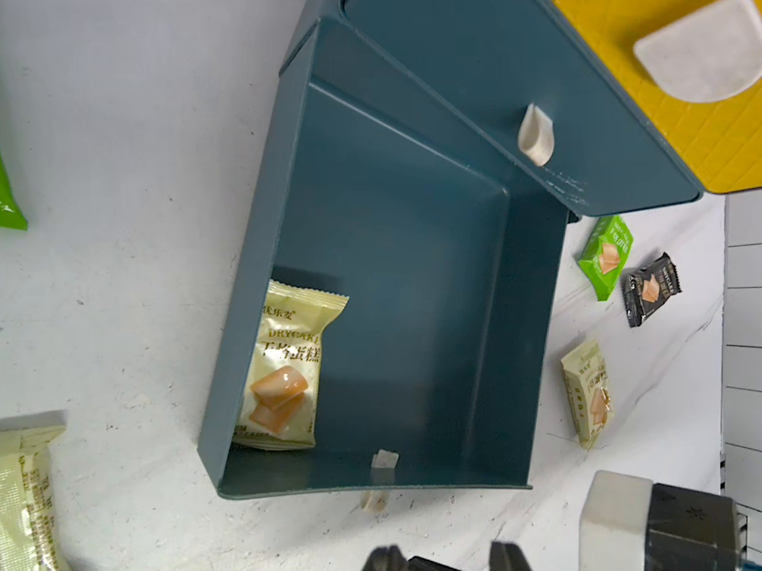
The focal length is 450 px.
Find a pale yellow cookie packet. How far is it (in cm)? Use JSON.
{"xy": [583, 361], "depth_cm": 41.1}
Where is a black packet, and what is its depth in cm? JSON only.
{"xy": [650, 283], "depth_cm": 47.2}
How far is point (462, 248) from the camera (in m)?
0.326
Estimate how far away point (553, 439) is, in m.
0.409
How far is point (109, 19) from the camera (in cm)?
20.0
